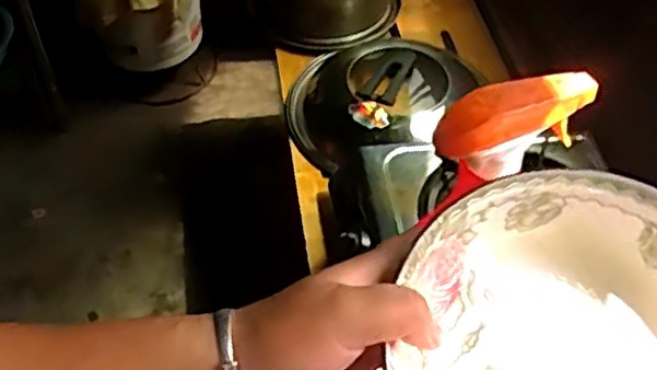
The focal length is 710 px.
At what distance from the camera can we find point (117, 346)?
312 millimetres

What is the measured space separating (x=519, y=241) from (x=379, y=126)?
773 mm

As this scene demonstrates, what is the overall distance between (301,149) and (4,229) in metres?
0.84

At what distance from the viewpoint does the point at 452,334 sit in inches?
14.45

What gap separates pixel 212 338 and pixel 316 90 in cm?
96.1

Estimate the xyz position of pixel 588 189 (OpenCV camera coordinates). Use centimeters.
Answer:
(11.5, 0.1, 35.3)

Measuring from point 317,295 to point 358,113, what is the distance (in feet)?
2.76

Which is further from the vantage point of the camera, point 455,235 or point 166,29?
point 166,29

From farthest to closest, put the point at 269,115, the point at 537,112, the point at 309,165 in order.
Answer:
1. the point at 269,115
2. the point at 309,165
3. the point at 537,112

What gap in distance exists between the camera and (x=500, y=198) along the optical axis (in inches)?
13.67

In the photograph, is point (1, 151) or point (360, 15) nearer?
point (360, 15)

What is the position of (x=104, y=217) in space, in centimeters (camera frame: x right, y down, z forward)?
(-53.3, 7.8, 163.3)

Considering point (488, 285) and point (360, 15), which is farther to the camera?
point (360, 15)

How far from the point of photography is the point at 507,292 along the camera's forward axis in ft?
1.24

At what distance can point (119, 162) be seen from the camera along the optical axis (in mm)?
1705

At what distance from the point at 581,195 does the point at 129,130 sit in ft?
5.00

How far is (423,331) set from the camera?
310 millimetres

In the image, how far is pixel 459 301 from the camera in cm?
37.1

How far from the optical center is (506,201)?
35.2 cm

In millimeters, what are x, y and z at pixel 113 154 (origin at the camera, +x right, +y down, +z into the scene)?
(-535, -74, 1706)

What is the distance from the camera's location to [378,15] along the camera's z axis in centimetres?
133.8

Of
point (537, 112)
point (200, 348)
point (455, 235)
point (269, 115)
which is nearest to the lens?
point (200, 348)

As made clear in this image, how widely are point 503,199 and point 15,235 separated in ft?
4.82
